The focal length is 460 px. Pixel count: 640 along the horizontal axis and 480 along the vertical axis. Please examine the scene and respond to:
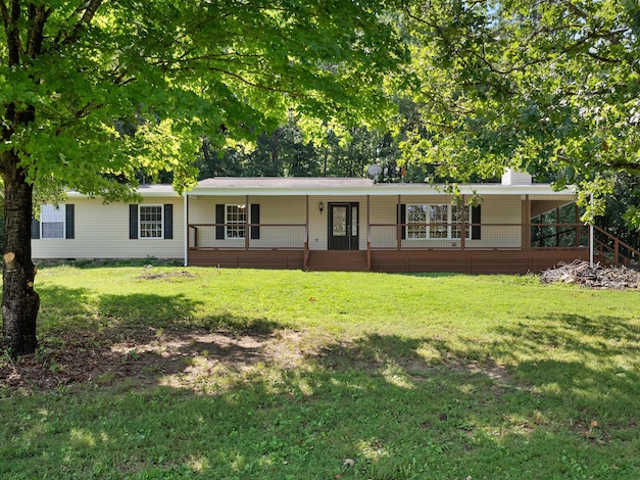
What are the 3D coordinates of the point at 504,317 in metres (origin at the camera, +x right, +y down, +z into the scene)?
(3.31, 1.38, 8.26)

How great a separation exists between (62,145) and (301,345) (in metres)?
3.79

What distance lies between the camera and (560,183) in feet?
19.7

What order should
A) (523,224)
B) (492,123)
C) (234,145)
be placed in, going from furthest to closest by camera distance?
(523,224) > (234,145) > (492,123)

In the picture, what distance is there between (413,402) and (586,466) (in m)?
1.46

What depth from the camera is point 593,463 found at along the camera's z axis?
311 cm

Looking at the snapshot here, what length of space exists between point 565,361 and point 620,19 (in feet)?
14.3

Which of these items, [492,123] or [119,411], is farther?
[492,123]

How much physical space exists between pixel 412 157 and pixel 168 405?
6.61 meters

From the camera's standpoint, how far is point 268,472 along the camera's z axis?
9.80 feet

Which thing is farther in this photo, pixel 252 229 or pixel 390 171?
pixel 390 171

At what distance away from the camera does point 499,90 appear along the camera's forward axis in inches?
216

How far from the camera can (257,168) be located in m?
34.0

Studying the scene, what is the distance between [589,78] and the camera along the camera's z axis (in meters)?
7.04

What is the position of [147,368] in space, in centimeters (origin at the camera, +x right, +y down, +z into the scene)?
(-198, 147, 528)

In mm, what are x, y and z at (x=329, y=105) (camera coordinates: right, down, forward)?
(113, -1655, 5657)

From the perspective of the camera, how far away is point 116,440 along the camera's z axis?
341cm

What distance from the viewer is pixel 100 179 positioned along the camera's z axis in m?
5.76

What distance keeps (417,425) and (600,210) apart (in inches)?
323

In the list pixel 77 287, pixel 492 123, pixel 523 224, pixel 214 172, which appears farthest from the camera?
pixel 214 172

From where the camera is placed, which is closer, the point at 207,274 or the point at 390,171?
the point at 207,274

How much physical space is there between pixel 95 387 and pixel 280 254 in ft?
38.2

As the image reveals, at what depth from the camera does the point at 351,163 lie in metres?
36.3
